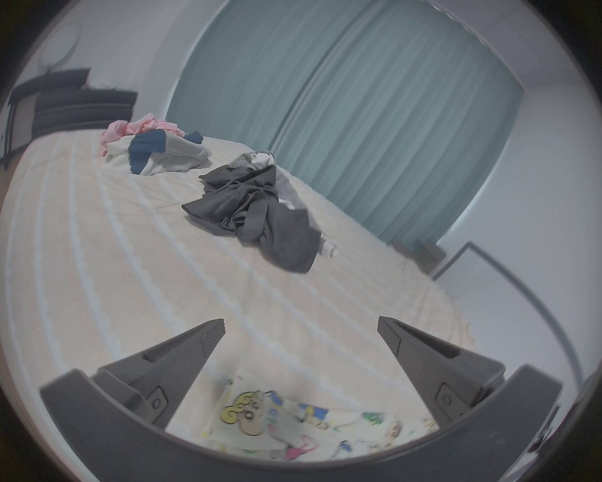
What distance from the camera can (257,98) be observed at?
112.4cm

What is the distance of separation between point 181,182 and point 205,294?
0.35m

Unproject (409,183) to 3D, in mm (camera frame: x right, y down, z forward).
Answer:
(907, -482, 1164)

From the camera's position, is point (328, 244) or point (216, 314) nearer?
point (216, 314)

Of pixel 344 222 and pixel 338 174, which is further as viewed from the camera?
pixel 338 174

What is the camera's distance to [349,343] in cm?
27.1

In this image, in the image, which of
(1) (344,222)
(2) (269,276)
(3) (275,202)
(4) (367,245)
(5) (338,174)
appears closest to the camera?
(2) (269,276)

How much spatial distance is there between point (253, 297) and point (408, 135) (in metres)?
1.52

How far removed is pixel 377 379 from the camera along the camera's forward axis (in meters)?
0.22

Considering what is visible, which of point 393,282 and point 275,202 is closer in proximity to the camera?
point 275,202

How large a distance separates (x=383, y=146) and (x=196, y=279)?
1452 millimetres

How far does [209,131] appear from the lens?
1295 millimetres

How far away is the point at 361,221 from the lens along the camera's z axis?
1406 millimetres

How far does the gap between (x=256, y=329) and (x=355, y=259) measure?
19.03 inches

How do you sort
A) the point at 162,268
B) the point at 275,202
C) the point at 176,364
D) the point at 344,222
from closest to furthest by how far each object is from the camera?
1. the point at 176,364
2. the point at 162,268
3. the point at 275,202
4. the point at 344,222

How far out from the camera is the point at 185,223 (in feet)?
0.93

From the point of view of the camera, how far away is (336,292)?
37.8cm

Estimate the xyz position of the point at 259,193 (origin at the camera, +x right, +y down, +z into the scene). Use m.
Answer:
(-0.090, -0.105, 0.345)

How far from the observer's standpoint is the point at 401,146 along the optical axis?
105.7cm

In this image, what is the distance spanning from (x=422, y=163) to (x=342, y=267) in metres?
1.26

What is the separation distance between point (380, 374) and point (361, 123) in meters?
1.48

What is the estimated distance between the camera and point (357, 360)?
24.4cm

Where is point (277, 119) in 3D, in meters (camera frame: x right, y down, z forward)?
(-0.191, -1.030, 1.182)
